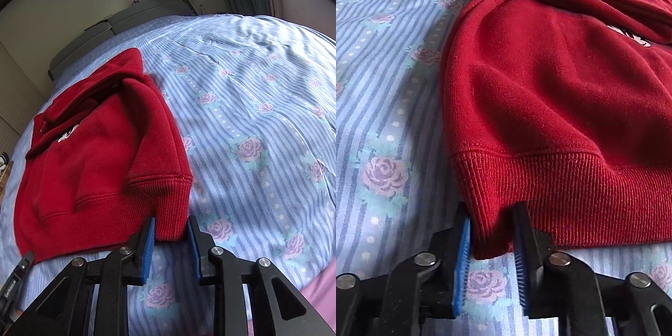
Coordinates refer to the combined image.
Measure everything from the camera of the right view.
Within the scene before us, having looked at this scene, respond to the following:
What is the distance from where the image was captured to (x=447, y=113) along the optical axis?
120 millimetres

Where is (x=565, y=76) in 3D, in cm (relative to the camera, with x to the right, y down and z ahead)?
(4.1, -6.0, 16.5)

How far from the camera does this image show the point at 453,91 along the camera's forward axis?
0.12m

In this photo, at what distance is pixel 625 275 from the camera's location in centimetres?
11.6

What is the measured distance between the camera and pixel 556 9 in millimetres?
220

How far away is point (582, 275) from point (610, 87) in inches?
5.34

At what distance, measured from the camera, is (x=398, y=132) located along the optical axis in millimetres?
123

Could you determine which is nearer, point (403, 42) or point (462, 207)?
point (462, 207)

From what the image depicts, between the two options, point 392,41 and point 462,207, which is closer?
point 462,207

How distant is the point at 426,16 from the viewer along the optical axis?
181 millimetres

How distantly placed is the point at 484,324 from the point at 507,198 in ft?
0.18

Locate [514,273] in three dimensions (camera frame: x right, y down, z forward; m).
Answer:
(0.005, 0.045, 0.105)

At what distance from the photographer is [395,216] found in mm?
104

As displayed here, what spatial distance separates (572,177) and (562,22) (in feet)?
0.53

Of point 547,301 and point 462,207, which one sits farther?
point 462,207

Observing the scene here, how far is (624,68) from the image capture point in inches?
6.90

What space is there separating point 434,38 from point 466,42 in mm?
38
